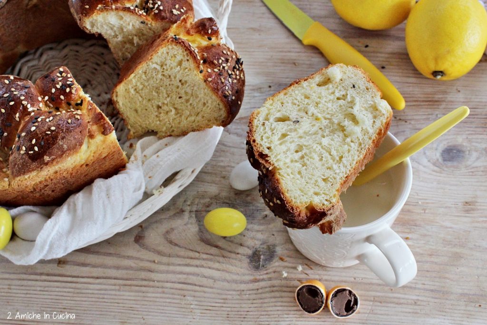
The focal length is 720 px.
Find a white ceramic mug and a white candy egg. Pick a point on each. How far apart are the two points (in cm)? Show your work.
White ceramic mug: at (370, 232), depth ~ 50.5 cm
White candy egg: at (29, 225), depth ~ 53.7 cm
Gap across the image ~ 25.0 cm
Depth gap = 53.7 - 50.5 = 3.2 cm
Total distance = sqrt(gap across the image**2 + depth gap**2) = sqrt(25.0**2 + 3.2**2) = 25.2 cm
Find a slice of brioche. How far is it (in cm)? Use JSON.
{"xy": [316, 144], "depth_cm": 50.6}
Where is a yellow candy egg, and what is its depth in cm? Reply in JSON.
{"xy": [225, 221], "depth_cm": 56.4}
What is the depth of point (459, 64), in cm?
59.3
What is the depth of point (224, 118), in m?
0.575
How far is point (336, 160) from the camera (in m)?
0.504
